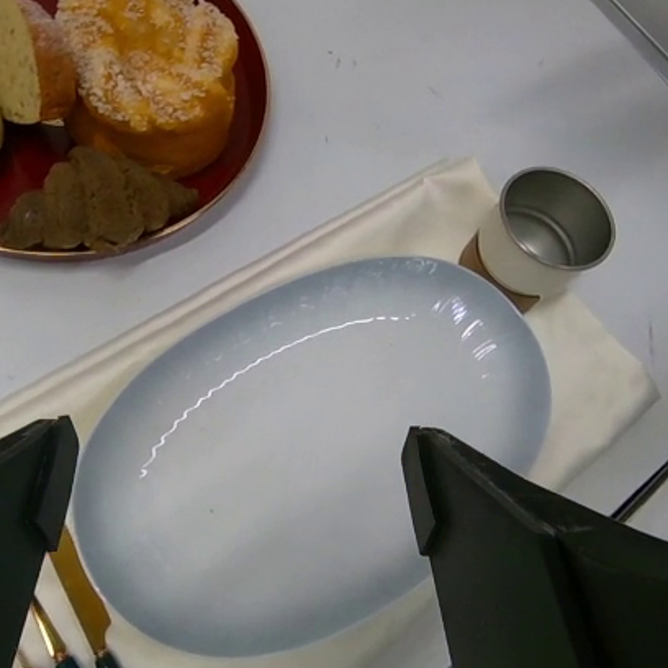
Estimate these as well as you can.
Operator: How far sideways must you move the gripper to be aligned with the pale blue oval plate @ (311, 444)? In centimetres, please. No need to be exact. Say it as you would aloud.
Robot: four centimetres right
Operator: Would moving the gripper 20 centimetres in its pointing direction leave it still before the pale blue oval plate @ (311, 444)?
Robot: no
